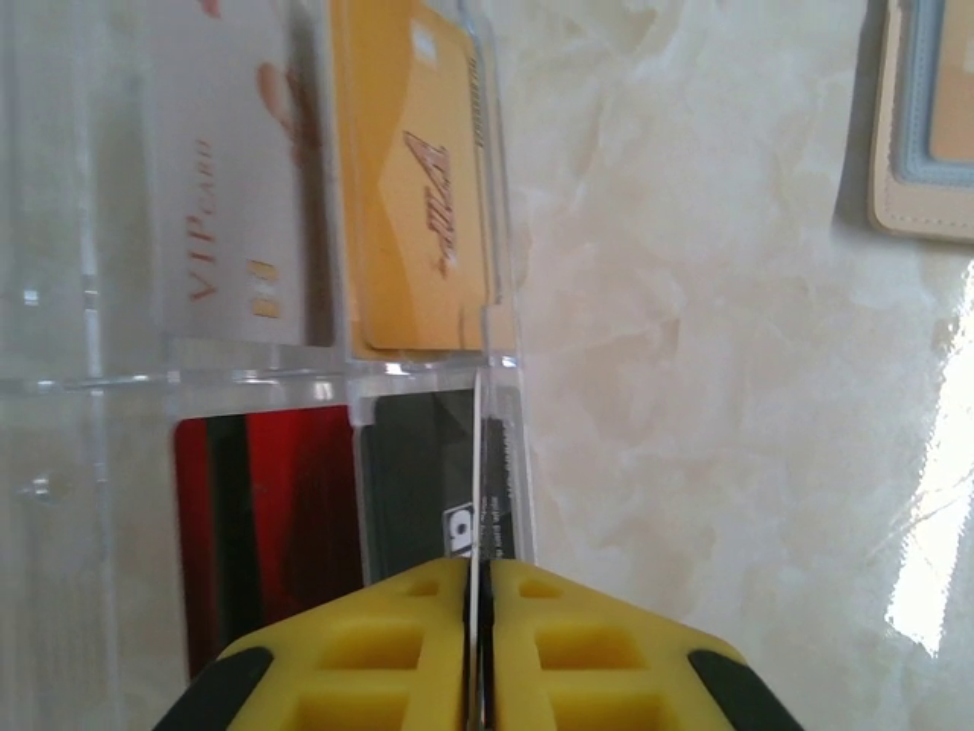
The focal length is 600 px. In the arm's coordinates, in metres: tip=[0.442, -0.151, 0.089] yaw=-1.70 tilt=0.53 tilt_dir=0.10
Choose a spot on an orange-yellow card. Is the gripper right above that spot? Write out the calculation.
Orange-yellow card: pixel (404, 60)
Spot straight below the gripper: (512, 519)
Offset right in the image ≈ -0.023 m
Offset up in the image ≈ 0.108 m
Image right, in the arm's axes = (cos(yaw), sin(yaw)) = (cos(-1.70), sin(-1.70)) = (-0.129, -0.992)
Image up, in the arm's axes = (-sin(yaw), cos(yaw)) = (0.992, -0.129)
Move = offset right × image right + offset up × image up = -0.023 × (-0.129, -0.992) + 0.108 × (0.992, -0.129) = (0.110, 0.009) m
Goal = tip + move = (0.442, -0.151) + (0.110, 0.009) = (0.552, -0.142) m
Length of the move = √(0.110² + 0.009²) = 0.110 m
Lined up (within 0.02 m)? 0.110 ≥ 0.02, so no
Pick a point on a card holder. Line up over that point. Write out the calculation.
Card holder: pixel (921, 197)
Spot straight below the gripper: (512, 519)
Offset right in the image ≈ 0.103 m
Offset up in the image ≈ 0.082 m
Image right, in the arm's axes = (cos(yaw), sin(yaw)) = (cos(-1.70), sin(-1.70)) = (-0.129, -0.992)
Image up, in the arm's axes = (-sin(yaw), cos(yaw)) = (0.992, -0.129)
Move = offset right × image right + offset up × image up = 0.103 × (-0.129, -0.992) + 0.082 × (0.992, -0.129) = (0.068, -0.113) m
Goal = tip + move = (0.442, -0.151) + (0.068, -0.113) = (0.510, -0.264) m
Length of the move = √(0.068² + (-0.113)²) = 0.132 m
Lined up already (within 0.02 m)? 0.132 ≥ 0.02, so no
